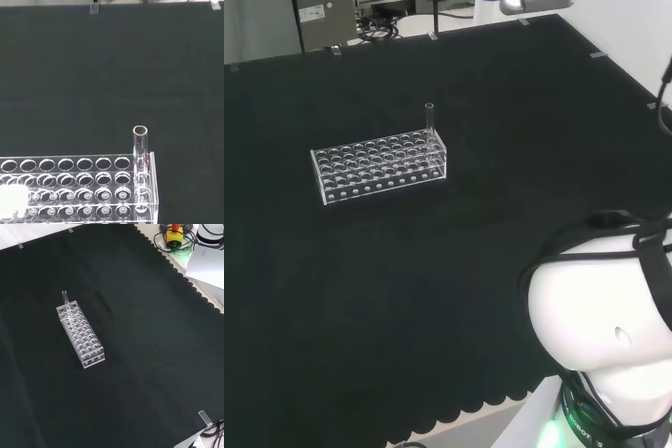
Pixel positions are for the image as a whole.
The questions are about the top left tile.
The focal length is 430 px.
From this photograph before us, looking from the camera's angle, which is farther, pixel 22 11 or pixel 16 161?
pixel 22 11

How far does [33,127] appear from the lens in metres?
0.702

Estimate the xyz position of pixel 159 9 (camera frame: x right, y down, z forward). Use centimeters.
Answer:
(10.7, -22.7, 98.2)

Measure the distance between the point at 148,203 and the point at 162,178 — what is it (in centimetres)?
11.5

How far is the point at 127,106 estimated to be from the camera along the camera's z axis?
0.739 metres

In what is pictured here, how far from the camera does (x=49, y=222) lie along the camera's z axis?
0.537m

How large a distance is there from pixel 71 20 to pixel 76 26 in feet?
0.095

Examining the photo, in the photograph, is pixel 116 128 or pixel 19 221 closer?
pixel 19 221

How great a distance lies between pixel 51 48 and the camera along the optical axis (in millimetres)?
874

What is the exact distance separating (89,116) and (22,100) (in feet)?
0.405

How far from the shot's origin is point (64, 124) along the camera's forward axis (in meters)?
0.707

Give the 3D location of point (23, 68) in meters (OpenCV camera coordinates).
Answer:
(-0.165, -0.082, 0.824)

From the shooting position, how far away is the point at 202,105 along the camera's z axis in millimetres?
737

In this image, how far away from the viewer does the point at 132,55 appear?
2.793 feet

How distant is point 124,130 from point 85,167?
15.2 centimetres

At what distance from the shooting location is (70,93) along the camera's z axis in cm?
76.5

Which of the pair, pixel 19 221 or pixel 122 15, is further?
pixel 122 15
